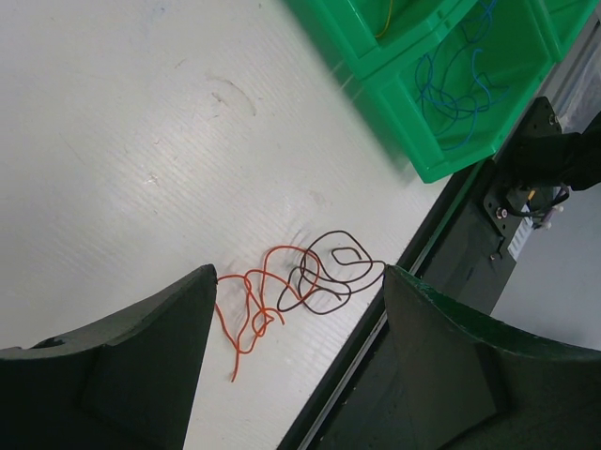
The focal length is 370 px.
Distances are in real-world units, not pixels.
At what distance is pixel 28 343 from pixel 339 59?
32.2 centimetres

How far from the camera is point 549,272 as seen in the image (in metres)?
0.531

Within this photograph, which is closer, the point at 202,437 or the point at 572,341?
the point at 202,437

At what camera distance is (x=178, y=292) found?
11.1 centimetres

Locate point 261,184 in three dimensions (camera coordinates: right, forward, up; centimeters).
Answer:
(-3.4, 30.1, 3.8)

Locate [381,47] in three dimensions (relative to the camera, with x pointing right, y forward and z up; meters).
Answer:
(0.064, 0.296, 0.148)

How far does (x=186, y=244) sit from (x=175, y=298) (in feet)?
0.573

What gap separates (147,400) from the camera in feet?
0.285

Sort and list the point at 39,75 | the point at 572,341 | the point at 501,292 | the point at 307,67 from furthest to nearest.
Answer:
1. the point at 572,341
2. the point at 501,292
3. the point at 307,67
4. the point at 39,75

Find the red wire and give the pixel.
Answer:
(248, 303)

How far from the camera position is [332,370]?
1.143 ft

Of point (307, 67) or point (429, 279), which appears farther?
point (429, 279)

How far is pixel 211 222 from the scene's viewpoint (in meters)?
0.282

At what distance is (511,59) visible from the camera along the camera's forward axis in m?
0.386

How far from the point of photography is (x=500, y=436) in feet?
0.222

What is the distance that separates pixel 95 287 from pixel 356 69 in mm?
260

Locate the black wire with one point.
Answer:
[331,271]

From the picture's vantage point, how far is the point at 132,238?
25.4 cm

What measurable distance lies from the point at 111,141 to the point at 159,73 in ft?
0.193
